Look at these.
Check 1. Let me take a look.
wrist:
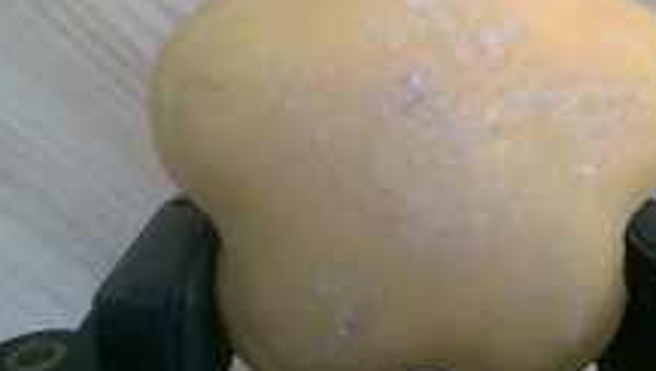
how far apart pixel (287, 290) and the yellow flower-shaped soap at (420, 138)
2.2 cm.
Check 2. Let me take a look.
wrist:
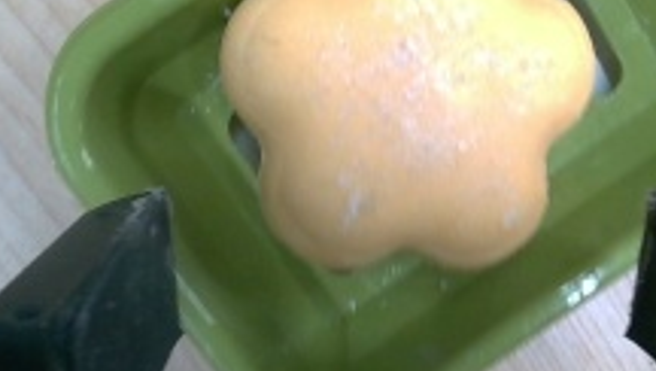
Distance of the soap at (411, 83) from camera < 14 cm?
Yep.
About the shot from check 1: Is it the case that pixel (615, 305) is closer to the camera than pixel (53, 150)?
Yep.
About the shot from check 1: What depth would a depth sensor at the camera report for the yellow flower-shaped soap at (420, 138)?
6.6 cm.
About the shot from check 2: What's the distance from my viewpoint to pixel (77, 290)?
6.8 cm.
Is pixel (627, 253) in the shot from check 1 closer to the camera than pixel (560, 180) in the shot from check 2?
Yep.
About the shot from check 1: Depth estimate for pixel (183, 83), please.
6.8 cm.
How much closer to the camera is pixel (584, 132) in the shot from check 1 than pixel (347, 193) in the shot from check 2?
3.1 cm.
